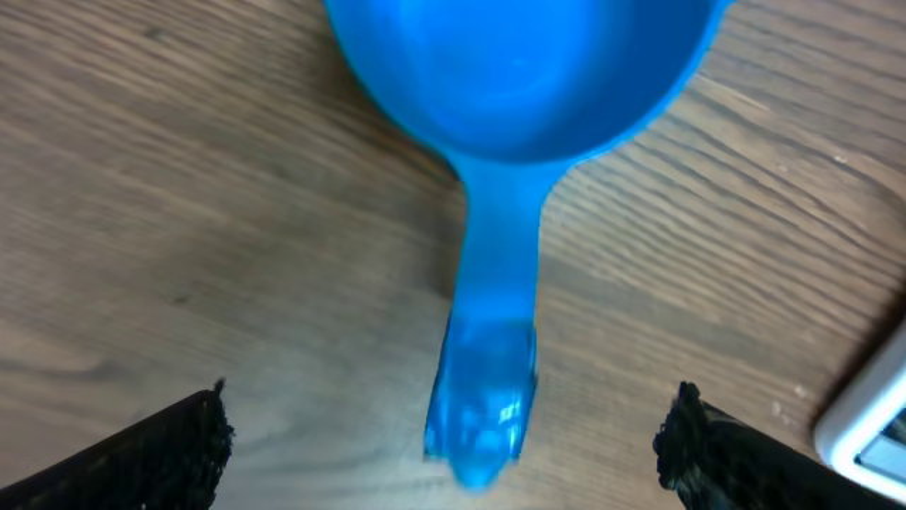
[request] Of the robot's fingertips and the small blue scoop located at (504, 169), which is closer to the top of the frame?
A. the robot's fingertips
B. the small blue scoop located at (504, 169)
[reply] B
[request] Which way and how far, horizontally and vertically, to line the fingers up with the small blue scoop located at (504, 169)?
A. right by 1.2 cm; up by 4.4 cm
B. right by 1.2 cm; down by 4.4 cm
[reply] A
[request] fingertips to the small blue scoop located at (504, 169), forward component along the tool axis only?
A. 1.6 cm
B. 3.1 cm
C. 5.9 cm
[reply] B
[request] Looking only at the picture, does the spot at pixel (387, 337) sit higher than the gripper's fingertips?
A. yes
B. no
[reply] A
